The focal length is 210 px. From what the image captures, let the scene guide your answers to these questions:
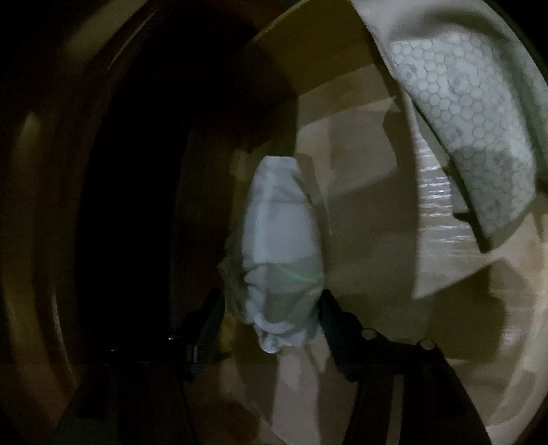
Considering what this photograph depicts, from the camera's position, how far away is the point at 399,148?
0.112 metres

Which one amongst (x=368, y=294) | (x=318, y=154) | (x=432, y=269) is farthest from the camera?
(x=318, y=154)

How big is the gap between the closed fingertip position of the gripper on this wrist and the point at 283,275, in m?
0.018

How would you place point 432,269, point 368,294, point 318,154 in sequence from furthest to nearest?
point 318,154 → point 368,294 → point 432,269

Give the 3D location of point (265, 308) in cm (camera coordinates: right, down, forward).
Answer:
(-0.3, 4.3, 11.6)

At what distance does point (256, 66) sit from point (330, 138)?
8.7 centimetres

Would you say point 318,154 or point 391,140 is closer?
point 391,140

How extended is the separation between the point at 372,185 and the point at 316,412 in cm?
19.9

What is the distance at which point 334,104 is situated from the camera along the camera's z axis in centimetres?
14.7

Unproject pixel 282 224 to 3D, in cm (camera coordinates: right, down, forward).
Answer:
(0.7, -0.6, 12.6)

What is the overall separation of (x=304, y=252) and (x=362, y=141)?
0.307 feet

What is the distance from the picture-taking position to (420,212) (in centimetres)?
10.2

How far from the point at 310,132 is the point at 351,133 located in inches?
1.65

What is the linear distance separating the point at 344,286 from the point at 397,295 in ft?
0.133

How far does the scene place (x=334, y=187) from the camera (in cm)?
15.2

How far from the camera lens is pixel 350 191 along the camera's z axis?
14.3cm

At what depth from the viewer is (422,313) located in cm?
9.6

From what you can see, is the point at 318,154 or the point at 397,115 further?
the point at 318,154

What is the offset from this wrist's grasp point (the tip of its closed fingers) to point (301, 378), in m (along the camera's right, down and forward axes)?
(0.028, 0.095, 0.026)

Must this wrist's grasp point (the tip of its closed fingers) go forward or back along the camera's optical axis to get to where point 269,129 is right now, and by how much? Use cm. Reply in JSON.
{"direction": "forward", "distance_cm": 7.0}

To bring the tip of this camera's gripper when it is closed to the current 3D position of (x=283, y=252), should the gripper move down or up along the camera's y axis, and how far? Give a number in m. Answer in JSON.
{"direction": "up", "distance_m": 0.025}

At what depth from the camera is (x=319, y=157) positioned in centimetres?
16.4

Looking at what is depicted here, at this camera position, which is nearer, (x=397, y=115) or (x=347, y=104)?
(x=397, y=115)

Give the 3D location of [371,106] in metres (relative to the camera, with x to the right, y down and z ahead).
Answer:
(0.077, -0.097, 0.124)

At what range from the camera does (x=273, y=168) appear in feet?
0.444

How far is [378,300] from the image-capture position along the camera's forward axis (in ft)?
0.398

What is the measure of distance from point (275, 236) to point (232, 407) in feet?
0.761
